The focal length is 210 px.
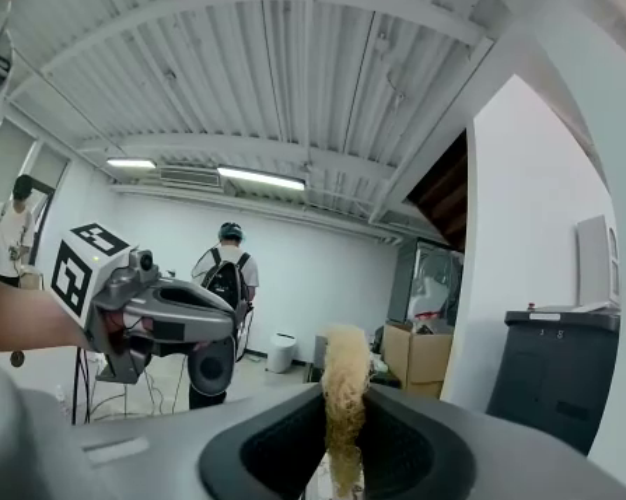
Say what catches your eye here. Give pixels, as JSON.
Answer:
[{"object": "sponge", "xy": [343, 367]}]

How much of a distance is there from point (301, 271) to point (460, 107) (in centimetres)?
317.0

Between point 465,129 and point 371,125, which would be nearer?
point 465,129

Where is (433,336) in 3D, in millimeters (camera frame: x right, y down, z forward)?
(637, 453, 946)

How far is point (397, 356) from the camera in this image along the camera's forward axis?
3.595ft

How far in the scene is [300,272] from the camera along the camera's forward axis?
373.3cm

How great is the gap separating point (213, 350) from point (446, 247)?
7.393 feet

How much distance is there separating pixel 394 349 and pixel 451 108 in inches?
67.89

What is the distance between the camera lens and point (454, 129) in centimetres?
135.7

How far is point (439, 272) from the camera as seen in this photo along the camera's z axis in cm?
183.3

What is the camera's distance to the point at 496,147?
1145mm

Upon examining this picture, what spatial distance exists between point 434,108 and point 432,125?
136 mm

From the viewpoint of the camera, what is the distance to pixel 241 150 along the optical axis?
253.4 centimetres

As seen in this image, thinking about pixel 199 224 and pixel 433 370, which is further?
pixel 199 224

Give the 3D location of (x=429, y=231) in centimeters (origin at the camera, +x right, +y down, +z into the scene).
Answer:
(195.6, -35.9, 328.9)

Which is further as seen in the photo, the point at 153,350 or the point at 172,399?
the point at 172,399

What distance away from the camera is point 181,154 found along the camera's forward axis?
10.622 feet

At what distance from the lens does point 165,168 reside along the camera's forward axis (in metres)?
3.48
